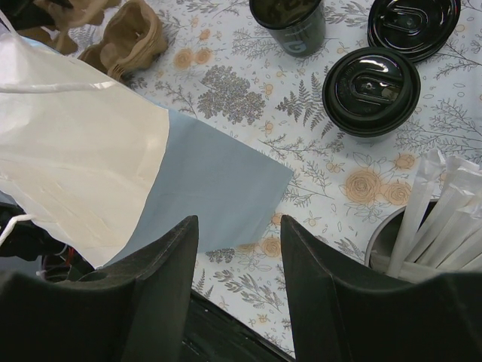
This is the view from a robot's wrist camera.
Shifting the black coffee cup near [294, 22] which way, left or right in the camera view, would widen the horizontal gap between it and the black lid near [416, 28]? -> Left
Which way would a fan aimed from the black lid at the black coffee cup push the air, right or left as seen by the camera? -> Left
